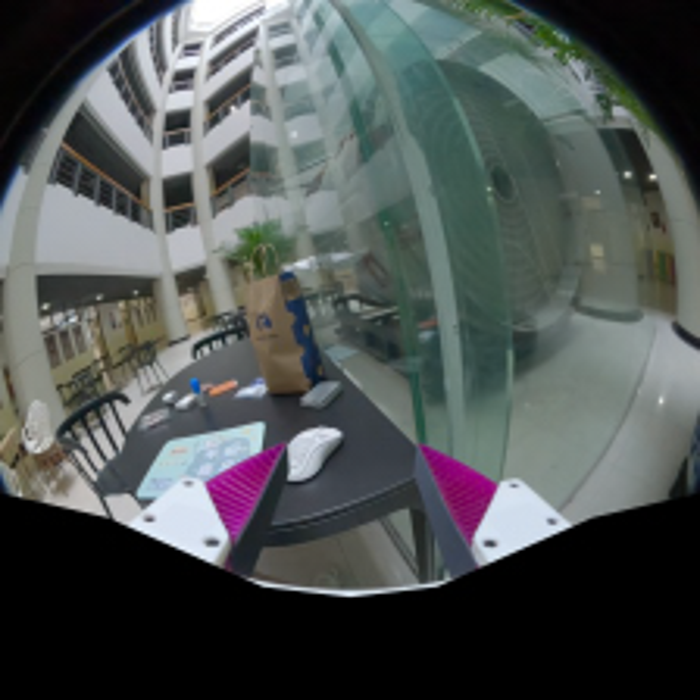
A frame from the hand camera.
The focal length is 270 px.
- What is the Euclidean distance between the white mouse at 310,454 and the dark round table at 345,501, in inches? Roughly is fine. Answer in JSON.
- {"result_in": 4}
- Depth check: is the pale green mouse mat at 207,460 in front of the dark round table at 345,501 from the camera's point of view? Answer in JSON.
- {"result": false}
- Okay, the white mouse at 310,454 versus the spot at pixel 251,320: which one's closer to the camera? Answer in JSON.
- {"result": "white mouse at 310,454"}
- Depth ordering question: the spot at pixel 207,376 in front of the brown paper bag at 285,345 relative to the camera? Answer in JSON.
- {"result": false}
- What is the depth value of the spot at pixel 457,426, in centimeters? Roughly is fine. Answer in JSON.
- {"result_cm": 33}
